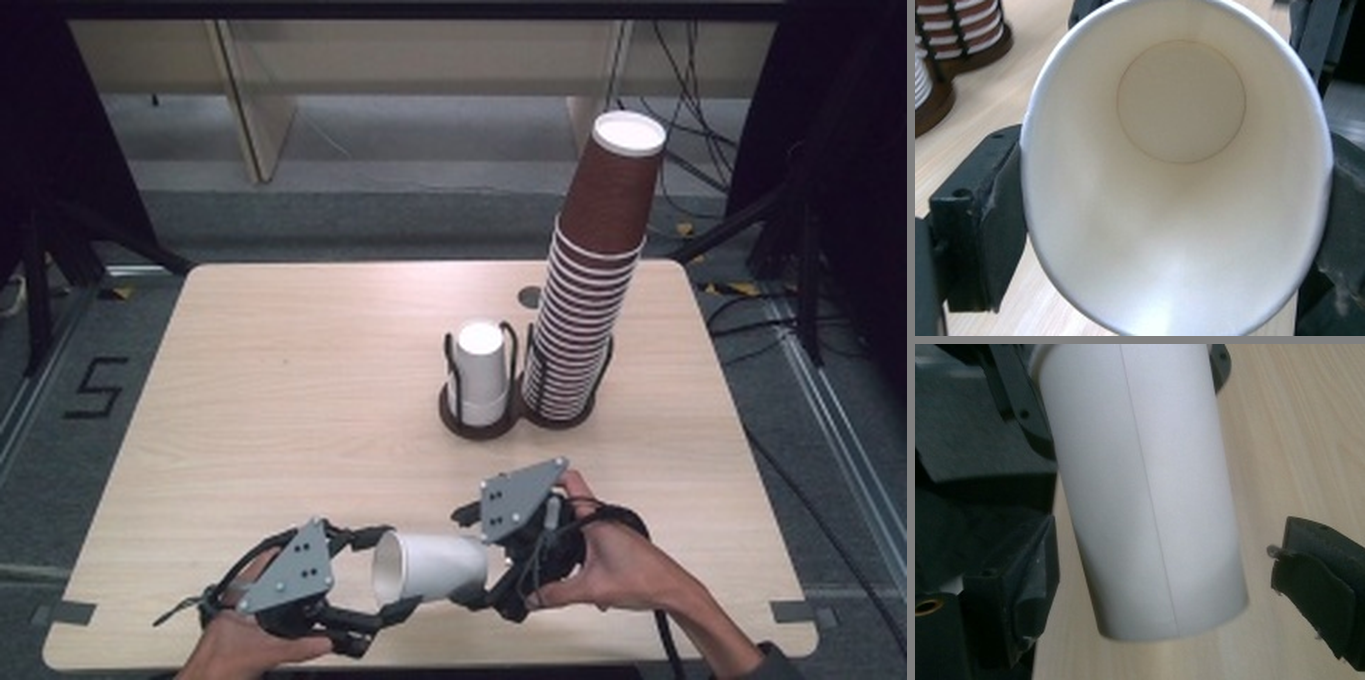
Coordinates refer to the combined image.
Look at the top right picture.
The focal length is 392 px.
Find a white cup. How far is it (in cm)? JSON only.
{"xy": [1177, 166], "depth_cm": 14.0}
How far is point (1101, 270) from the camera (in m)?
0.092
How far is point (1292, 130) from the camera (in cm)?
8.8
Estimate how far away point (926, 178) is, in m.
0.256
